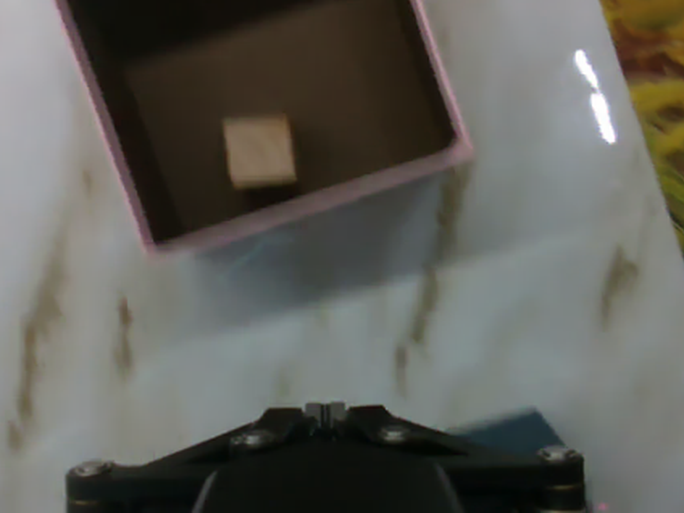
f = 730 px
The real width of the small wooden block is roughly 0.030 metres.
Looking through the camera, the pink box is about 0.366 metres away.
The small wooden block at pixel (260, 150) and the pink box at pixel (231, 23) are 0.073 metres apart.
